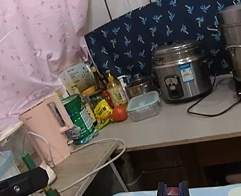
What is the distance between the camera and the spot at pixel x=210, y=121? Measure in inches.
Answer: 25.3 in
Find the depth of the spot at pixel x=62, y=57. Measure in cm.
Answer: 117.2 cm
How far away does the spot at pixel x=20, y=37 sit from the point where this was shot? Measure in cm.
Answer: 91.1 cm
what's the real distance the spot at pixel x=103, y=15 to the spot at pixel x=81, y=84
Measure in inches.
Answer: 19.5 in
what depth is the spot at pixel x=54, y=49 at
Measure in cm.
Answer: 111.4 cm
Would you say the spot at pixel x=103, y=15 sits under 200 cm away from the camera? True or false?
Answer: true
